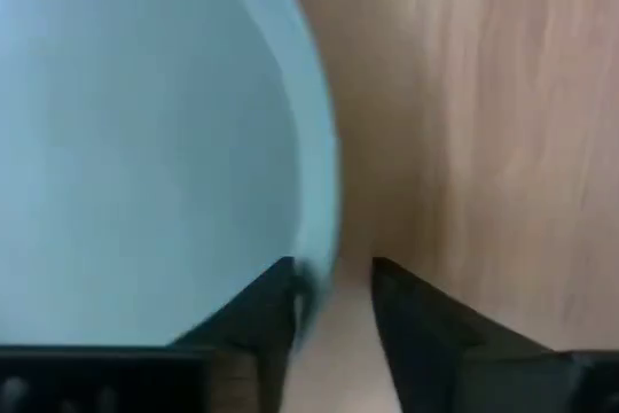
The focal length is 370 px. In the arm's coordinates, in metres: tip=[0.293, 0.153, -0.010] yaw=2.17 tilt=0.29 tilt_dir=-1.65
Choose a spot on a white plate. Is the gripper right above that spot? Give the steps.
White plate: pixel (138, 156)
Spot straight below the gripper: (339, 274)
Gap right in the image: about -0.060 m
Gap up in the image: about 0.034 m
Image right, in the arm's axes = (cos(yaw), sin(yaw)) = (cos(2.17), sin(2.17)) = (-0.564, 0.826)
Image up, in the arm's axes = (-sin(yaw), cos(yaw)) = (-0.826, -0.564)
Move = gap right * image right + gap up * image up = -0.060 * (-0.564, 0.826) + 0.034 * (-0.826, -0.564) = (0.006, -0.069) m
Target = tip + move = (0.293, 0.153) + (0.006, -0.069) = (0.299, 0.084) m
Distance to move = sqrt(0.006^2 + (-0.069)^2) = 0.069 m
Lined up (within 0.02 m)? 0.069 >= 0.02, so no
